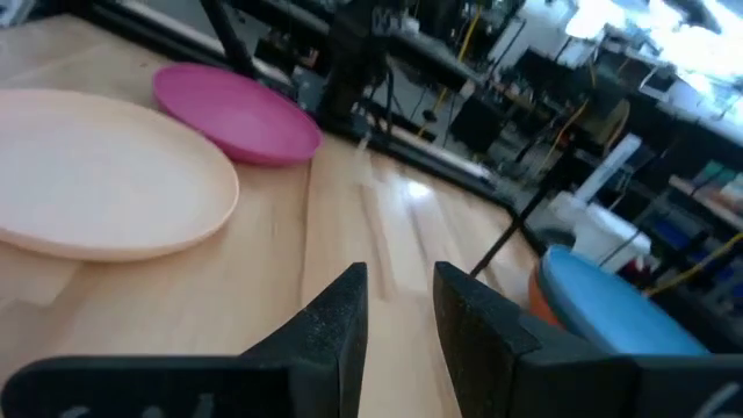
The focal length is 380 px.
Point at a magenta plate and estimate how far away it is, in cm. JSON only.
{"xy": [238, 110], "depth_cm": 47.0}
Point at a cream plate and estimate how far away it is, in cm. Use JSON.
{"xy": [106, 174], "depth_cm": 27.8}
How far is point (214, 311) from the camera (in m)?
0.238
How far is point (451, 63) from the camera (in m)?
1.053
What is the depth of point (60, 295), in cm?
19.8
